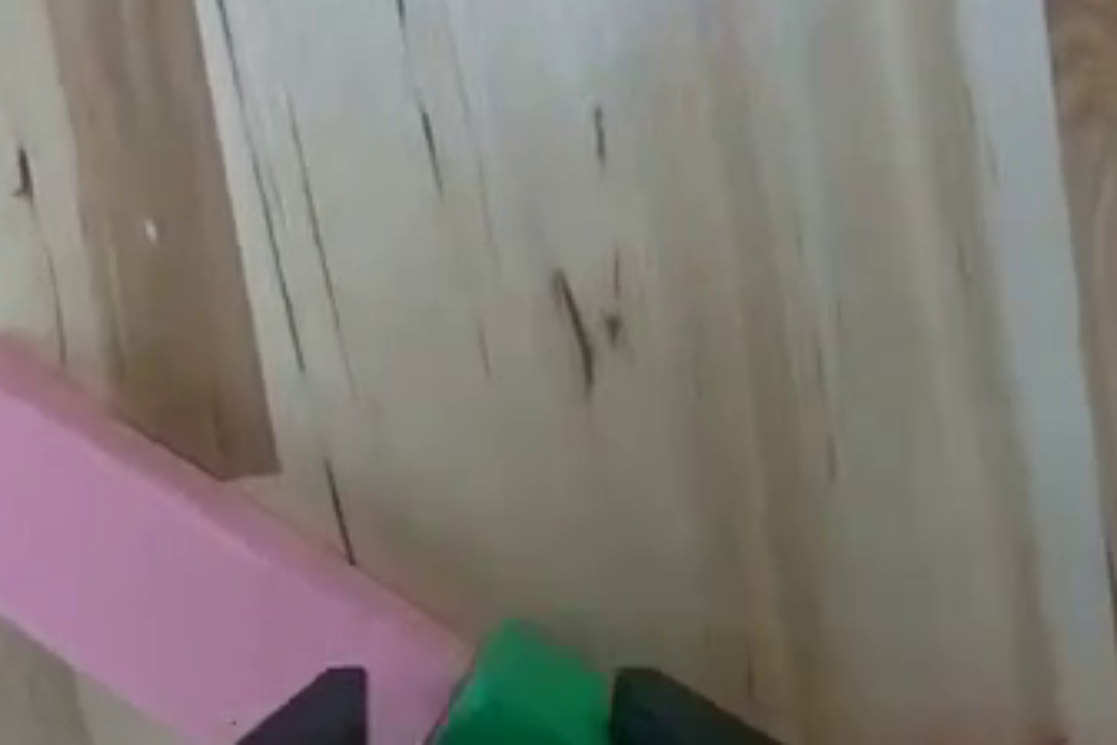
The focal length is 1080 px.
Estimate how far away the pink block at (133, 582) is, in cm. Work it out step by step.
Physical span ≈ 2.5 cm
Edge pixels: (79, 665), (203, 477)
Apparent span = √((203 − 79)² + (665 − 477)²) = 225 px
Depth = focal length × physical span / apparent span = 1080 × 2.5 / 225 = 12.0 cm
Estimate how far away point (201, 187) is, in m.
0.126
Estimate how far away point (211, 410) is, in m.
0.130
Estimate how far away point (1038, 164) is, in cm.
11.0
